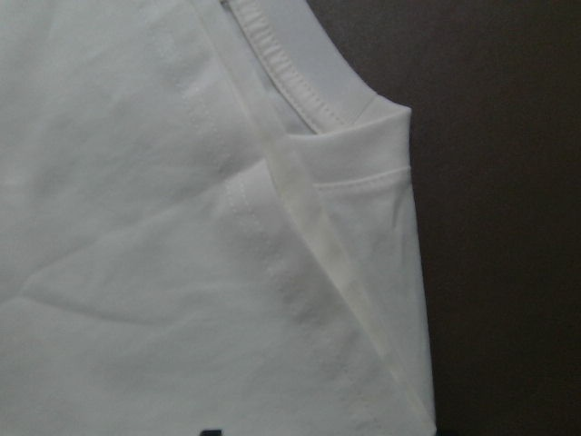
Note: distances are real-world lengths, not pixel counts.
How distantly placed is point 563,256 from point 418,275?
2.03 inches

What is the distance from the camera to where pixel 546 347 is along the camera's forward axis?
0.145m

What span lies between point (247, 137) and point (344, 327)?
7.5 cm

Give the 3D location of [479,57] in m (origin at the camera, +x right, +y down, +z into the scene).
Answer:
(0.070, -0.059, 0.155)

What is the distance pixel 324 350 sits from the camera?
14.1 cm

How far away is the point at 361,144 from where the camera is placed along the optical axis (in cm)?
15.1

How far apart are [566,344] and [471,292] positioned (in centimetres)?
3.6

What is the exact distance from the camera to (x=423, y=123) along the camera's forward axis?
15.4 centimetres

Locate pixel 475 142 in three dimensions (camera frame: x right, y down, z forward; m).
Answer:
(0.067, -0.027, 0.152)

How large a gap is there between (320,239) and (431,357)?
0.182 feet

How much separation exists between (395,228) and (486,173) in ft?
0.129

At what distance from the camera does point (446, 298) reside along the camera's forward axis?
0.147m

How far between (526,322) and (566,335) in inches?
0.55

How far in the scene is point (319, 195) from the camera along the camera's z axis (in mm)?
147

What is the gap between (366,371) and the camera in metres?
0.141

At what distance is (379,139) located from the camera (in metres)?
0.152

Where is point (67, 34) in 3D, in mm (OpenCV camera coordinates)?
(-91, -74, 170)

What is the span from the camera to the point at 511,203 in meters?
0.149
